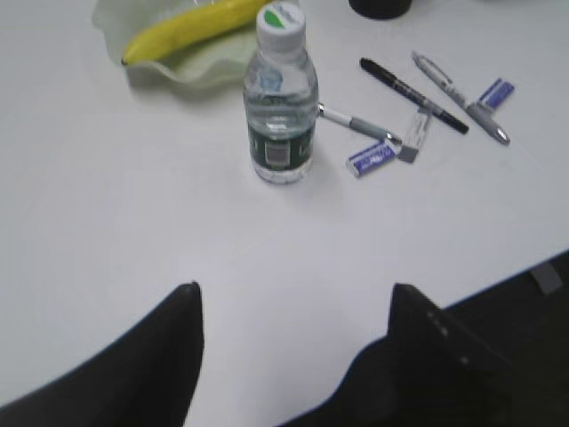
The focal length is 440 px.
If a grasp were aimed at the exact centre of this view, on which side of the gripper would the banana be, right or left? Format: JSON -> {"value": "left"}
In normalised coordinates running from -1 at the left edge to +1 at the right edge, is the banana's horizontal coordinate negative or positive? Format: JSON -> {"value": "negative"}
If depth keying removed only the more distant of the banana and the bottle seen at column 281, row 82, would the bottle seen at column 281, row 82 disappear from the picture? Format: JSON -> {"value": "no"}
